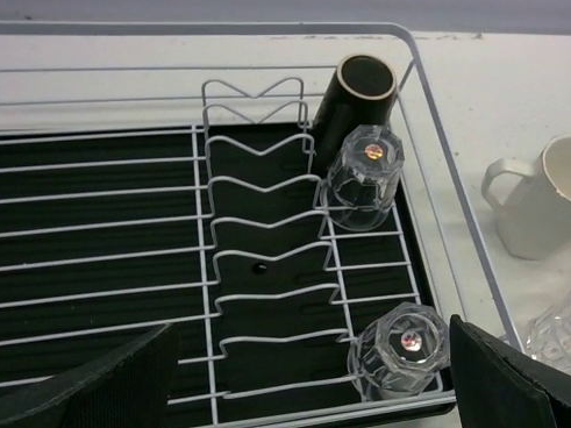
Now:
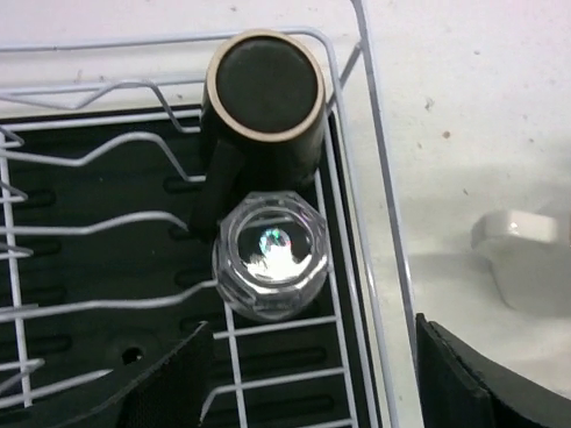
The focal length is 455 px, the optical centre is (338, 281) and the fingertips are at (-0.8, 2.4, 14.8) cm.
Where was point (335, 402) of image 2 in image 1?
[402, 282]
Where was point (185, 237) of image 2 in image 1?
[294, 196]
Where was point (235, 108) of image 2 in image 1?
[351, 84]
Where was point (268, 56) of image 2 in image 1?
[366, 63]
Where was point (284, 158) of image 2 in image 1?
[373, 117]
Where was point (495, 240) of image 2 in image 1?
[498, 179]
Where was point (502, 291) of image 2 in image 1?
[507, 244]
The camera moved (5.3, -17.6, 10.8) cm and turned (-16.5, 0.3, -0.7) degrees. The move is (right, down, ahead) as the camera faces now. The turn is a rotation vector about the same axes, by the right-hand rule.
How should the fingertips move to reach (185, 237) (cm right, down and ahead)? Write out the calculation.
Match in image 1: (294, 196)
Lens distortion: small
Corrected for the turn = (294, 196) rotated by (16.5, -0.3, 0.7) degrees = (289, 48)
Shift in y = 48 - 237 = -189 px
Pixels from centre = 48 - 281 = -233 px
Depth = (focal length * move down - pixels from centre * move ahead) / shift = (455 * (-17.6) - (-233) * 10.8) / (-189) = (-8008 - (-2516.4)) / (-189) = -5491.6 / (-189) = 29.1 cm
Right of the camera = (x - centre x) * depth / focal length = (185 - 338) * 29.1 / 455 = -9.8 cm
Down from the camera = (y - centre y) * depth / focal length = (237 - 281) * 29.1 / 455 = -2.8 cm
From the fingertips = (right, down, depth) - fingertips = (-9.8, -2.8, 29.1) - (-0.8, 2.4, 14.8) = (-9.0, -5.2, 14.3) cm
Between the fingers? no
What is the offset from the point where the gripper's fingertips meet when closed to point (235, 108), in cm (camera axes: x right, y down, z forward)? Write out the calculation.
Match in image 1: (351, 84)
Lens distortion: small
Corrected for the turn = (351, 84) rotated by (16.5, -0.3, 0.7) degrees = (355, -99)
Shift in y = -99 - 108 = -207 px
Pixels from centre = -99 - 281 = -380 px
Depth = (focal length * move down - pixels from centre * move ahead) / shift = (455 * (-17.6) - (-380) * 10.8) / (-207) = (-8008 - (-4104)) / (-207) = -3904 / (-207) = 18.9 cm
Right of the camera = (x - centre x) * depth / focal length = (235 - 338) * 18.9 / 455 = -4.3 cm
Down from the camera = (y - centre y) * depth / focal length = (108 - 281) * 18.9 / 455 = -7.2 cm
From the fingertips = (right, down, depth) - fingertips = (-4.3, -7.2, 18.9) - (-0.8, 2.4, 14.8) = (-3.5, -9.6, 4.1) cm
Between the fingers? no
